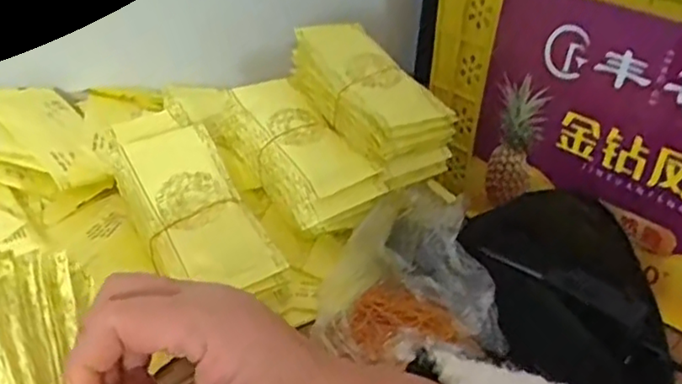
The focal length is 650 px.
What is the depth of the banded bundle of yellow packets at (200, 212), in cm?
54.7
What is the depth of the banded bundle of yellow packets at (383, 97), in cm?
65.8
